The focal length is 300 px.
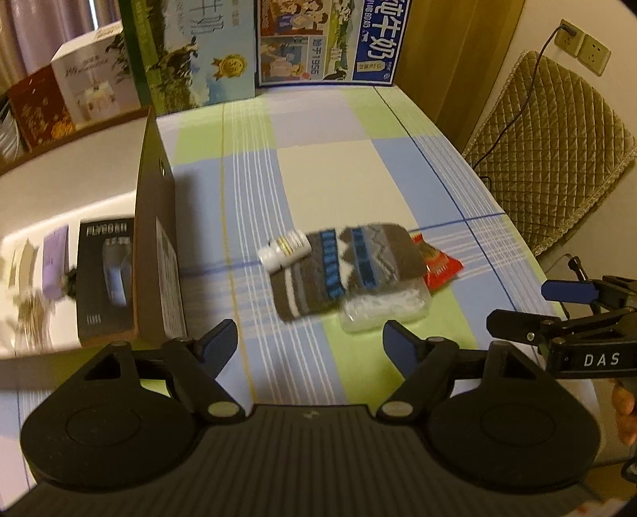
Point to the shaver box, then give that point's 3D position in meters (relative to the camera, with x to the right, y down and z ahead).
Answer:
[105, 278], at (-0.174, 0.022, 0.208)

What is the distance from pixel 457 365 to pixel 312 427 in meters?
0.06

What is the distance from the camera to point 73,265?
0.27m

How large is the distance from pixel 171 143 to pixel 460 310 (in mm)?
441

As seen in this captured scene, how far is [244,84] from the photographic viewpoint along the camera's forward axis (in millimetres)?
435

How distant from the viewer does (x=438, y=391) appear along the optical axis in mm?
67

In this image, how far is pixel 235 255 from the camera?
0.30 meters

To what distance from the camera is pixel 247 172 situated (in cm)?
36.2

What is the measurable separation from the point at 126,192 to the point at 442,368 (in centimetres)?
38.6

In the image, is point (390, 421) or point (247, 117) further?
point (247, 117)

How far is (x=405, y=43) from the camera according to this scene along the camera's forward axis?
0.54 m

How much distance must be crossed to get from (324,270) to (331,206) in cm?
11.3

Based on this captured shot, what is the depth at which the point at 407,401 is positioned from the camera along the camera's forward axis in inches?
2.46

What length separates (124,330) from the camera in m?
0.19

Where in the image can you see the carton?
(157,255)

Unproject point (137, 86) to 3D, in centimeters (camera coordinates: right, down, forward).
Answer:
(-27.6, -26.5, 35.8)

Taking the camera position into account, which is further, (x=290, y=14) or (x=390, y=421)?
(x=290, y=14)

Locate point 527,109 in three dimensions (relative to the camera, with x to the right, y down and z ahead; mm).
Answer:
(577, -381, 567)

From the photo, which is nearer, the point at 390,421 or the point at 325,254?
the point at 390,421
